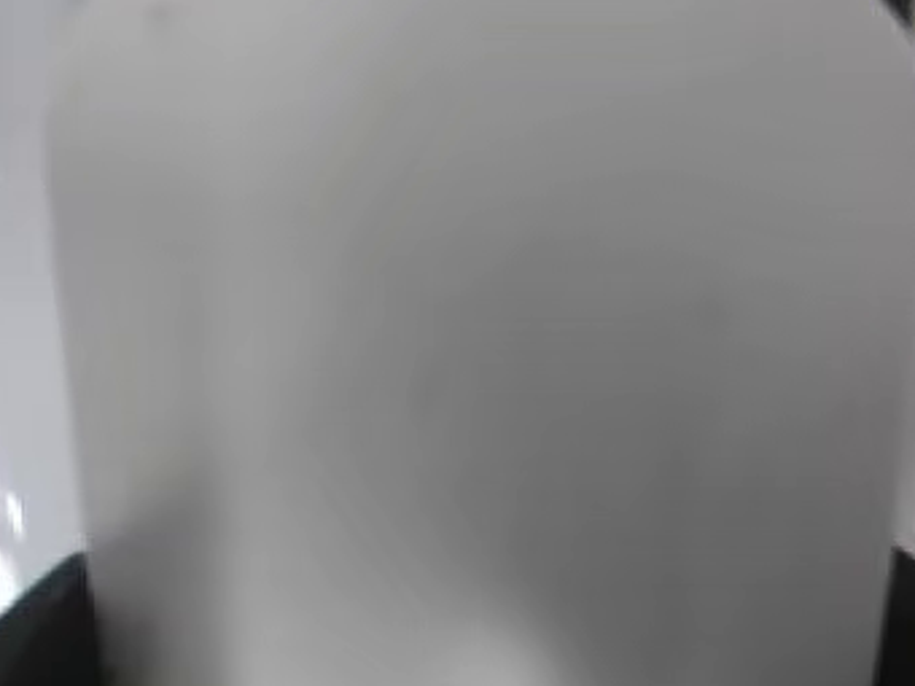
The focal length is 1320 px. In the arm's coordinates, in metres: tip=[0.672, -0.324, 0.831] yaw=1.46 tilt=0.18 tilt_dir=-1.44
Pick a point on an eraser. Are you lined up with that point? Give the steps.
Eraser: at (496, 458)
Spot straight below the gripper: (475, 631)
Gap right in the image ≈ 0.003 m
Gap up in the image ≈ 0.025 m
Image right, in the arm's axes = (cos(yaw), sin(yaw)) = (cos(1.46), sin(1.46)) = (0.111, 0.994)
Image up, in the arm's axes = (-sin(yaw), cos(yaw)) = (-0.994, 0.111)
Move = gap right × image right + gap up × image up = 0.003 × (0.111, 0.994) + 0.025 × (-0.994, 0.111) = (-0.025, 0.006) m
Goal = tip + move = (0.672, -0.324) + (-0.025, 0.006) = (0.647, -0.318) m
Length of the move = √((-0.025)² + 0.006²) = 0.026 m
Lined up (within 0.02 m)? 0.026 ≥ 0.02, so no
